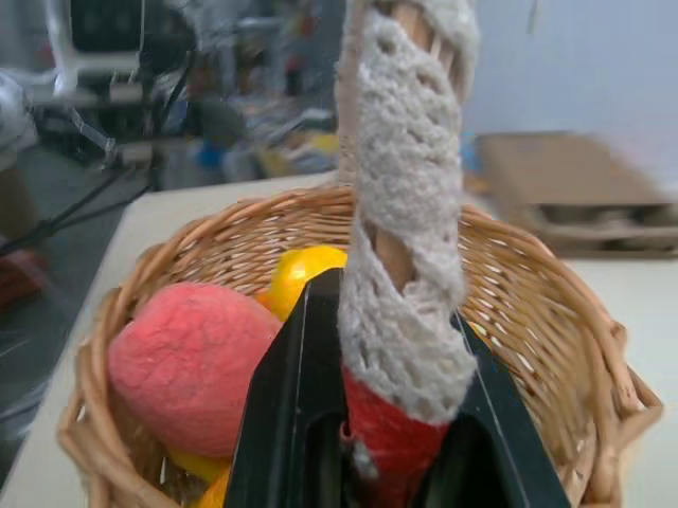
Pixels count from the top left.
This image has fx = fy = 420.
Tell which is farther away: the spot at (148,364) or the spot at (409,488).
spot at (148,364)
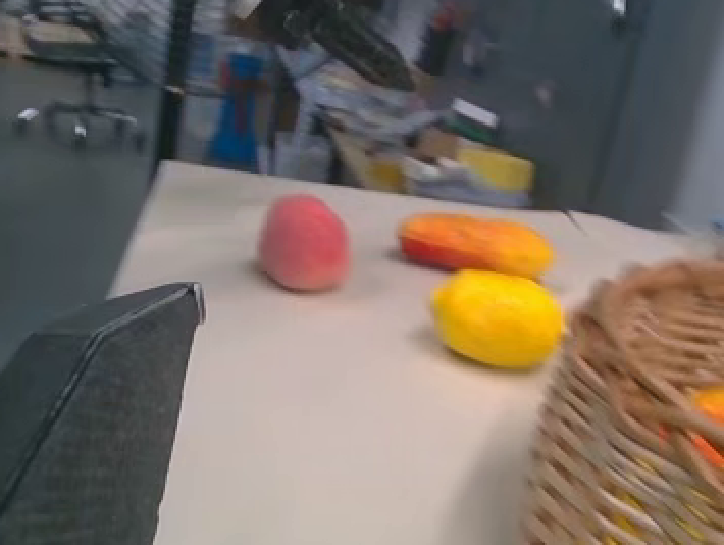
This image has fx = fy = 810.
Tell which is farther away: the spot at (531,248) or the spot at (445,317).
spot at (531,248)
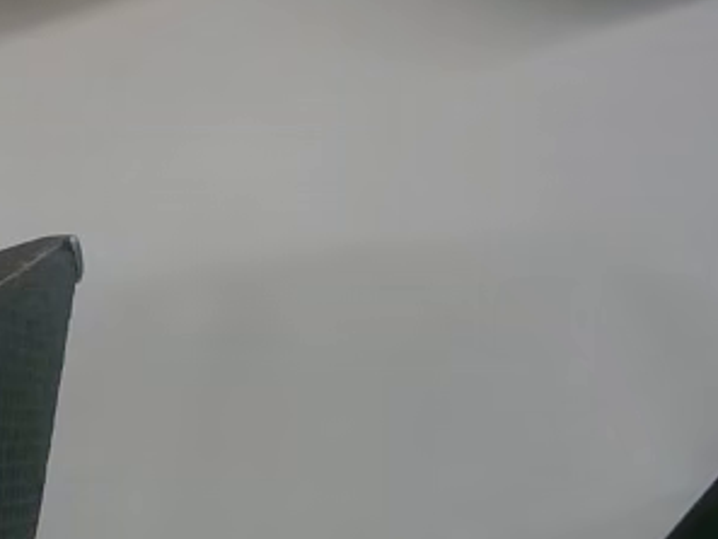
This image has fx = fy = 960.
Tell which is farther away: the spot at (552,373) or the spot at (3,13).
spot at (3,13)
